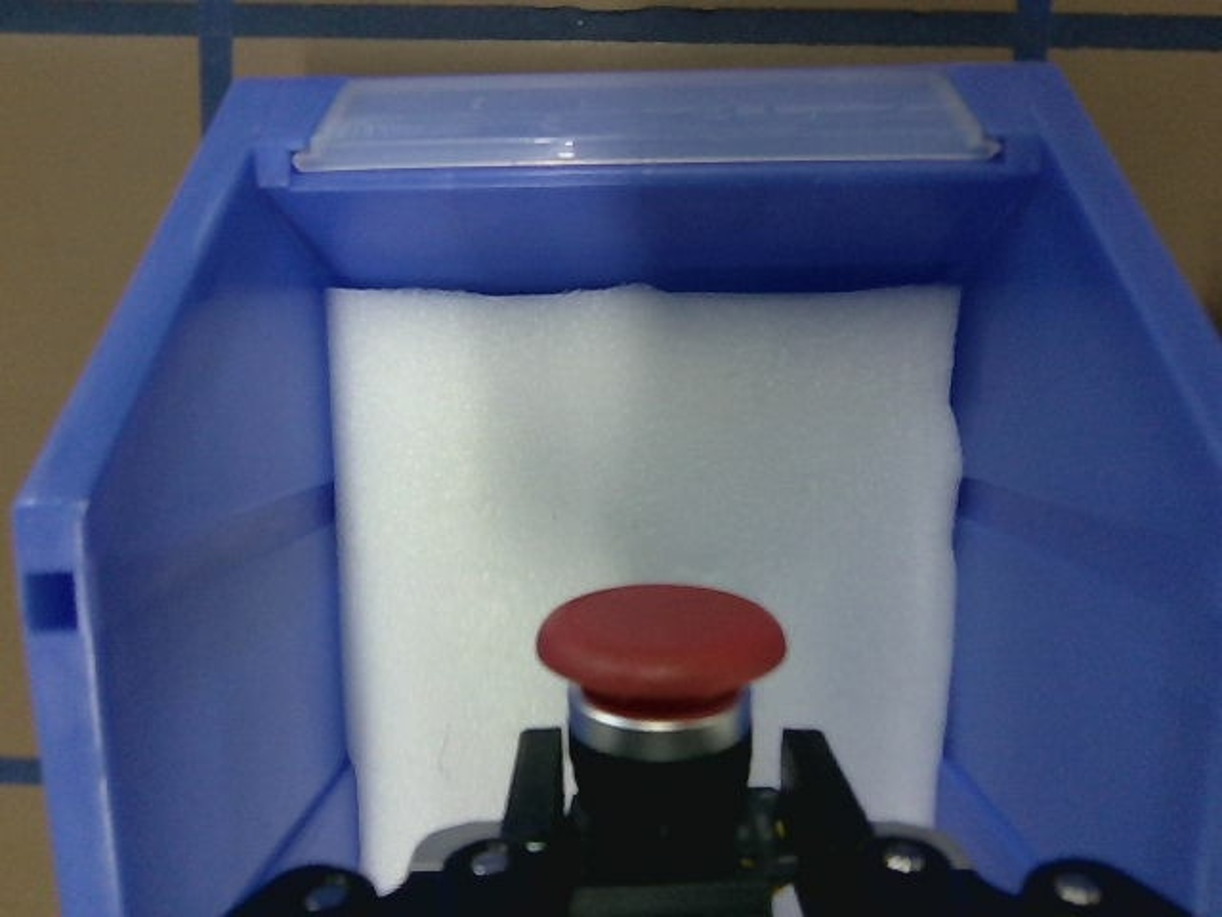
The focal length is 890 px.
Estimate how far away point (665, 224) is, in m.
0.214
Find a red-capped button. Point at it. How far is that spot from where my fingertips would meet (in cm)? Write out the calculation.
Where the fingertips would meet: at (684, 779), depth ≈ 16.0 cm
Red-capped button: at (652, 650), depth ≈ 13.8 cm
Ahead = object depth - fingertip depth = 13.8 - 16.0 = -2.2 cm
Right of the fingertips ≈ -0.7 cm
Down from the fingertips ≈ -2.8 cm
Distance = √(ahead² + right² + down²) = √((-2.2)² + (-0.7)² + (-2.8)²) = 3.6 cm
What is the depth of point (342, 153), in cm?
20.2
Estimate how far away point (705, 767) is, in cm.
13.6
